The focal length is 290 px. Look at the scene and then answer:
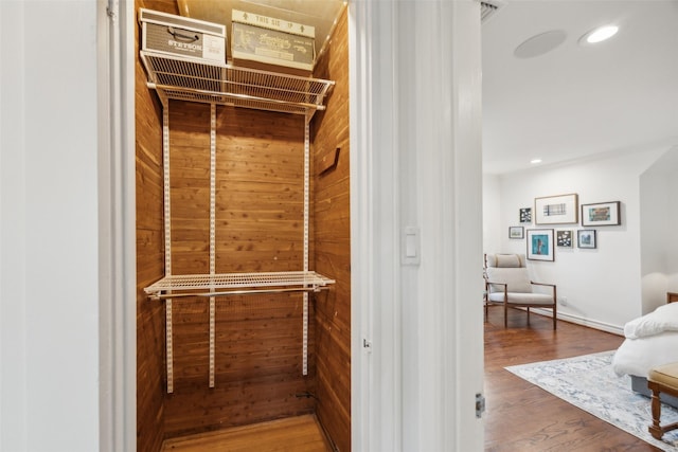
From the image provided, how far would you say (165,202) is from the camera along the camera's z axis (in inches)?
68.2

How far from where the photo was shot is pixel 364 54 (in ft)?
3.18

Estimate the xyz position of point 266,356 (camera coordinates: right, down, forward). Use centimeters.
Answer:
(-48, 86, 193)

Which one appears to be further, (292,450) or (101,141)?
(292,450)

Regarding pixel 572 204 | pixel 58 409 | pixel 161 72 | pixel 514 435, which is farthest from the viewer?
pixel 572 204

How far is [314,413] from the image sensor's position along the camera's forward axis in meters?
1.95

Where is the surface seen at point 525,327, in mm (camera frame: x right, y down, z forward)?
(2755, 1499, 4305)

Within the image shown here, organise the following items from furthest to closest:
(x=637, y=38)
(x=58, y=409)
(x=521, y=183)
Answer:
1. (x=521, y=183)
2. (x=637, y=38)
3. (x=58, y=409)

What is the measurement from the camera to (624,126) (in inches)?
123

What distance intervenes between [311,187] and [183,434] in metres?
1.72

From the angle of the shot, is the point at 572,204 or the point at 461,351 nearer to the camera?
the point at 461,351

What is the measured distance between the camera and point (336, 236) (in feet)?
5.01

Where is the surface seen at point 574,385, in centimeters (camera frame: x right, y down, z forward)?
(217, 148, 270)

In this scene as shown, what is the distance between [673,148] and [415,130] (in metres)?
4.62

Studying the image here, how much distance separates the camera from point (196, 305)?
1.82 meters

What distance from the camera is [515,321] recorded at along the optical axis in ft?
15.1

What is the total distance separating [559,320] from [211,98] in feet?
18.5

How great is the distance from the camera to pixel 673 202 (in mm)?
3863

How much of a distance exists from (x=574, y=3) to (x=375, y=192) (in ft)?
5.01

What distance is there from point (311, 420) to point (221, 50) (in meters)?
2.22

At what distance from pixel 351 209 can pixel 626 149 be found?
15.6 feet

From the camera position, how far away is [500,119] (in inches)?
115
